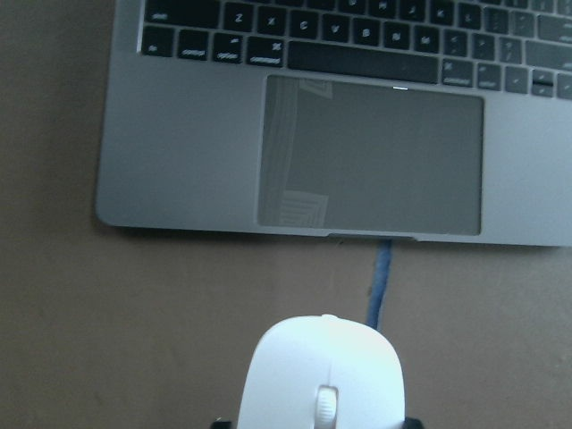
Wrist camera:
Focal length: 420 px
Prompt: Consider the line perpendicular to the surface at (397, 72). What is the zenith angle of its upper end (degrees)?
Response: 1

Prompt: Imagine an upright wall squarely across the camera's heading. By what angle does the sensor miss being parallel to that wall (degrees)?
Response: 80

